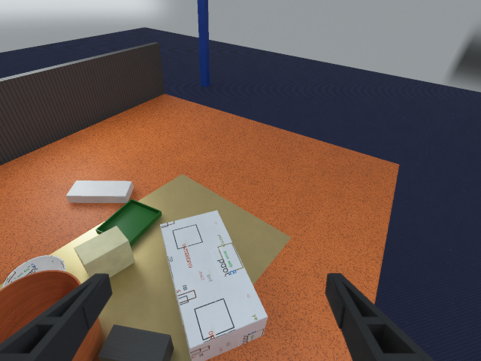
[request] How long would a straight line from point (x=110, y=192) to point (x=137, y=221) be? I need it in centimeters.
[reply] 9.9
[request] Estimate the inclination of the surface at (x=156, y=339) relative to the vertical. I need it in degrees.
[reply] 90
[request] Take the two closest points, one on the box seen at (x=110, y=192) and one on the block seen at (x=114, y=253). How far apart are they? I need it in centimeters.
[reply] 12.1
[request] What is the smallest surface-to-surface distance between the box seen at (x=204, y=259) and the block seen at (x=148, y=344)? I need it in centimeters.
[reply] 1.8
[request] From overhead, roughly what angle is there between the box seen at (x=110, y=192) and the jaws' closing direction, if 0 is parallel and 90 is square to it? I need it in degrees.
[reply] 3
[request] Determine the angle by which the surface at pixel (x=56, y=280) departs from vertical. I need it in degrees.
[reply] 0
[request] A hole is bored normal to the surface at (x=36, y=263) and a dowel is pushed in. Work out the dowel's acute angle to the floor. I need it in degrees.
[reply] 43
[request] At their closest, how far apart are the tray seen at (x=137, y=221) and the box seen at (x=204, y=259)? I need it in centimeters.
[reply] 5.3
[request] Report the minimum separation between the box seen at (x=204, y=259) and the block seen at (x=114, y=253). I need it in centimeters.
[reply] 5.3
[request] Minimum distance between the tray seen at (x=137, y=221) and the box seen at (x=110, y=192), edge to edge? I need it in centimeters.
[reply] 0.9
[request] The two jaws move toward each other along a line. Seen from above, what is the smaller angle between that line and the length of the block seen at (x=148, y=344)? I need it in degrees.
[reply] 8
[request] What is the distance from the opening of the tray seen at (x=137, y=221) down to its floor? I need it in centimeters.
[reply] 1.0
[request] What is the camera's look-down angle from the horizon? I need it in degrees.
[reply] 39
